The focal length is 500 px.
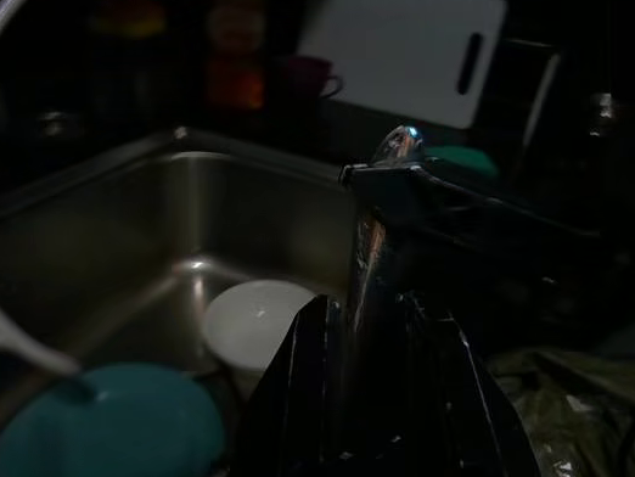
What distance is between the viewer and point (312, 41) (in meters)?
0.739

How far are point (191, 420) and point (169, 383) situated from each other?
0.141 ft

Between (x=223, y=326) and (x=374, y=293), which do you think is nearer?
(x=374, y=293)

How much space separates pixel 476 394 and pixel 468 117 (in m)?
0.692

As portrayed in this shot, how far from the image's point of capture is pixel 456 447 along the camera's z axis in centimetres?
6.9

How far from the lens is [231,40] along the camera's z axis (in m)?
0.677

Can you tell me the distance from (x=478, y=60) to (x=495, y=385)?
2.221 feet

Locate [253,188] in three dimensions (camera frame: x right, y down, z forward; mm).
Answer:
(-77, -61, 598)

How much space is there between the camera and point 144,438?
402 mm

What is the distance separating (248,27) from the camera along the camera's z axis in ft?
2.178

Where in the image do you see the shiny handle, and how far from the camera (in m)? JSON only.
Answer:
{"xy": [366, 268], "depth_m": 0.104}

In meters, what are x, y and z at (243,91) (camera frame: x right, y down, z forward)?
(-0.104, -0.207, 0.702)

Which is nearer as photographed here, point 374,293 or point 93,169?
point 374,293

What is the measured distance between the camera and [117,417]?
41.3 cm

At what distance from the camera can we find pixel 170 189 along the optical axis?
1.974 feet

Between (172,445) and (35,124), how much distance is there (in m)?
0.426

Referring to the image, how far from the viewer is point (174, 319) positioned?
588 millimetres
